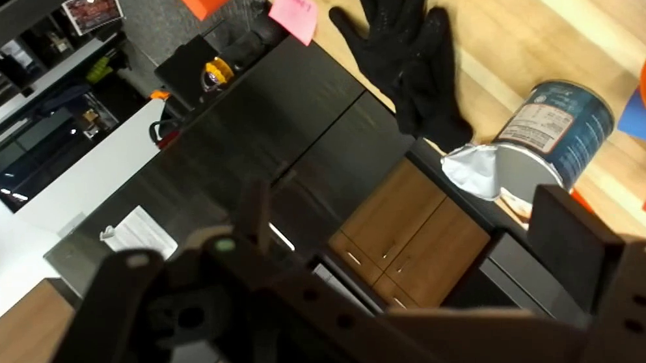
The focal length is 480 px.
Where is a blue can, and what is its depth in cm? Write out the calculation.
Position in the image: (551, 137)
Edges: (510, 194), (587, 88)
Span in the image = sqrt((587 - 510)^2 + (194 - 88)^2) = 131 px
Real span: about 11.0 cm
Depth = focal length * real span / span in the image = 480 * 11.0 / 131 = 40.3 cm
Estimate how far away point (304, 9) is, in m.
0.633
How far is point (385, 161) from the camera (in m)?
2.724
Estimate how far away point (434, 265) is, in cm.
278.8
